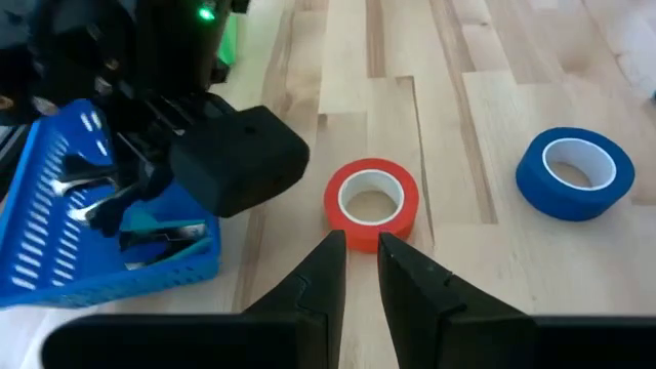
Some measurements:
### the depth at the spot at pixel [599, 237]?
around 209 mm

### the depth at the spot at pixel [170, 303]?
around 219 mm

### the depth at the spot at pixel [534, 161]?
around 219 mm

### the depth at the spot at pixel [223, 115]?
around 164 mm

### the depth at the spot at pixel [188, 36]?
around 148 mm

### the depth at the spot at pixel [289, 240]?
around 234 mm

